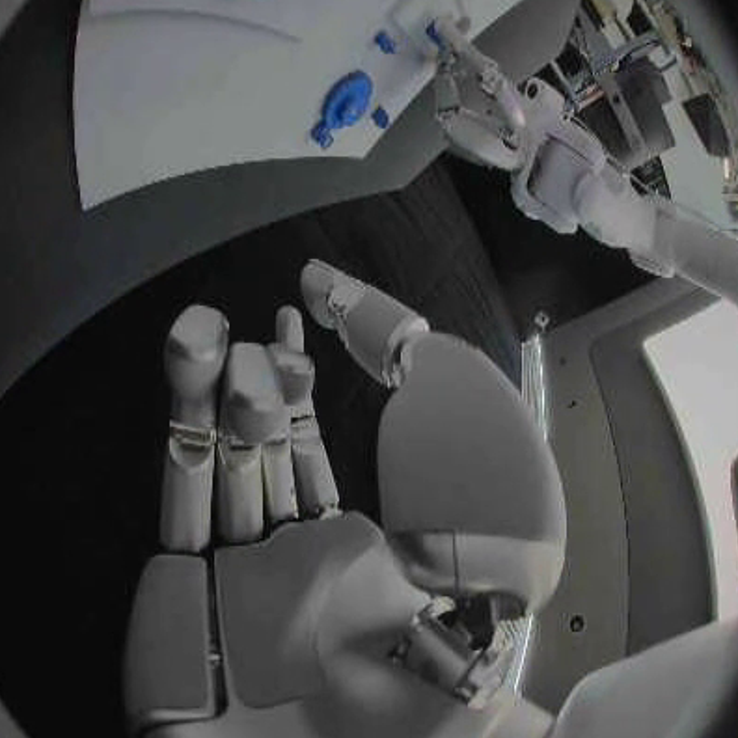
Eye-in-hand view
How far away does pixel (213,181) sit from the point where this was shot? 7.3 in
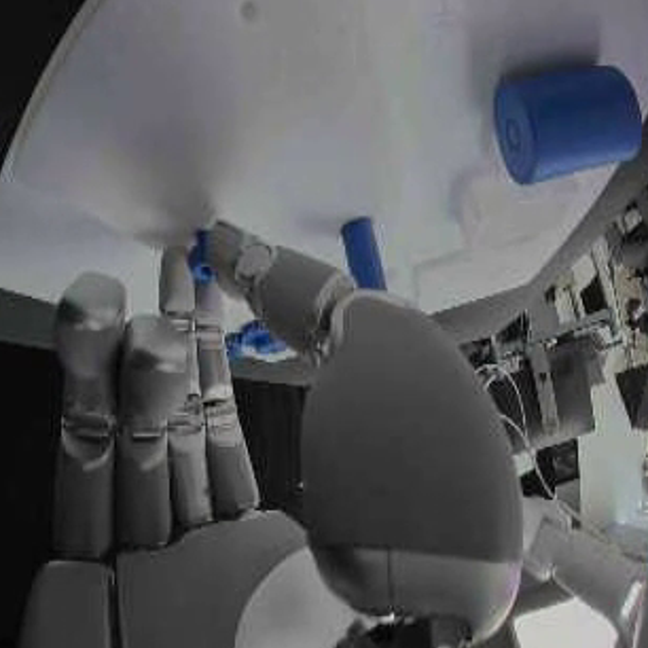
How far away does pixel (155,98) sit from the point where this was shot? 2.3 in
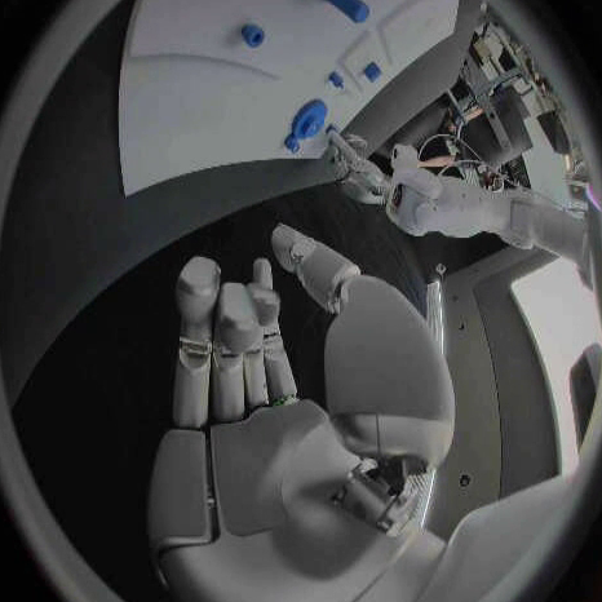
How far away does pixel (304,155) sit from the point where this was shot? 12.4 in
